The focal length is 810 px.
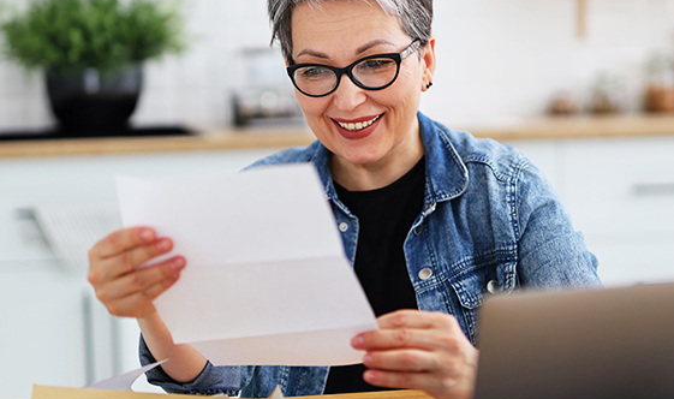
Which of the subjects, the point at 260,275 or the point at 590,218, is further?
the point at 590,218

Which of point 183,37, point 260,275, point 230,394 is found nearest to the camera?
point 260,275

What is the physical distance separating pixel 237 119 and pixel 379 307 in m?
1.53

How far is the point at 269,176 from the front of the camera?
70 cm

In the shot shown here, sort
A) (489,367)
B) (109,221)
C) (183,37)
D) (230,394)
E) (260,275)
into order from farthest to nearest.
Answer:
(183,37) → (109,221) → (230,394) → (260,275) → (489,367)

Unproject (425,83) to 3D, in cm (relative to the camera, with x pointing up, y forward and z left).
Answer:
(19, 132, -14)

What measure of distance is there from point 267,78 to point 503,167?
1.55m

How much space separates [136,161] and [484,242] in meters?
1.33

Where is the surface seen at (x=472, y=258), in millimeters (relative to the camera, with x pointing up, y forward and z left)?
(-90, 1227, -206)

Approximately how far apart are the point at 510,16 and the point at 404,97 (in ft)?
6.36

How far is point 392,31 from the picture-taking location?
1.16m

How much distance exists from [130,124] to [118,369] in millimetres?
841

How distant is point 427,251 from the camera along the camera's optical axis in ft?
4.06

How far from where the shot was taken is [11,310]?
88.9 inches

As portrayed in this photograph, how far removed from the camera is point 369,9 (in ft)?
3.76

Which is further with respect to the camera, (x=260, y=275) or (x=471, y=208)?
(x=471, y=208)

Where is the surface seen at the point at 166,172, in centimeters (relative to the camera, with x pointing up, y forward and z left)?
(8, 230, 48)

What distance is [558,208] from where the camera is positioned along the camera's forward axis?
3.97 ft

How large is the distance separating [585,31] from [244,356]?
8.23 ft

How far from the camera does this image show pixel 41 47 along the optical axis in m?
2.48

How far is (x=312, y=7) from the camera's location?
1.15m

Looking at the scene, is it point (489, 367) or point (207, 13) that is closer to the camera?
point (489, 367)

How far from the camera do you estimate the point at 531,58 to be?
303 cm
